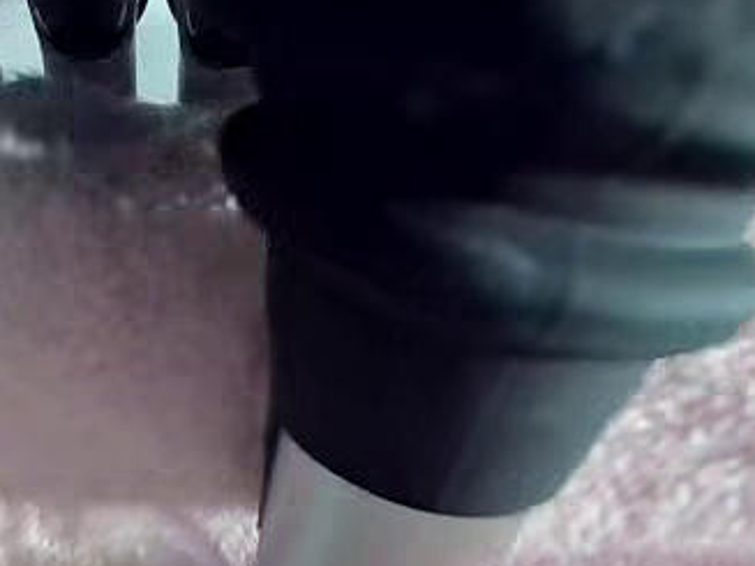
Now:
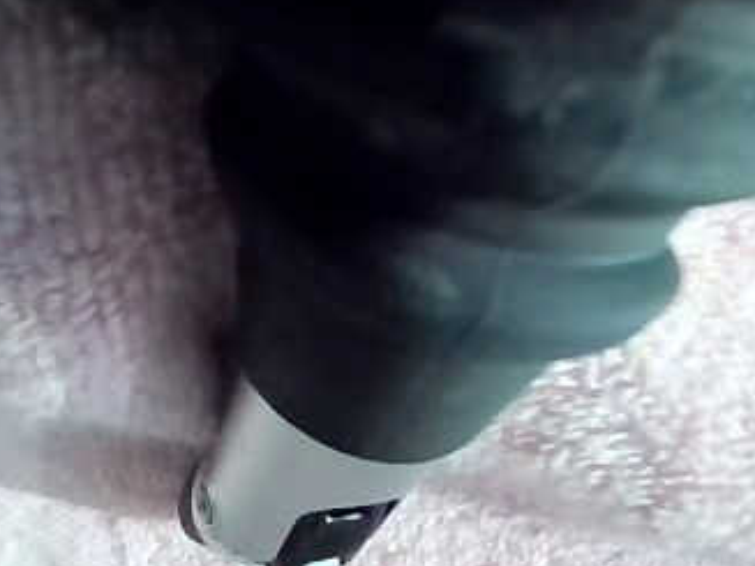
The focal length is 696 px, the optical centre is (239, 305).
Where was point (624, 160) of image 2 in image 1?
on the gripper
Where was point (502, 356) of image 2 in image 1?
on the gripper
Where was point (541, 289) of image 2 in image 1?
on the gripper
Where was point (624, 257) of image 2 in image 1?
on the gripper
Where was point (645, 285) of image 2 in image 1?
on the gripper
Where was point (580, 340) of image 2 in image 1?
on the gripper
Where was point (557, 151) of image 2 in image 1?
on the gripper
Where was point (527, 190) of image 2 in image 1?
on the gripper
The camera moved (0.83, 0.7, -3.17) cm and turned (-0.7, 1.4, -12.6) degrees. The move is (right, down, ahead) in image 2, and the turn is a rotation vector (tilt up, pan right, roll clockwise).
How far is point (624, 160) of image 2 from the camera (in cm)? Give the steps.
Same point in image 1: it moves with the camera, so can't triangulate
Estimated depth ~ 5.5 cm
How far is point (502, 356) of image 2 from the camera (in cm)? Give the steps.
Same point in image 1: it moves with the camera, so can't triangulate
Estimated depth ~ 6.6 cm
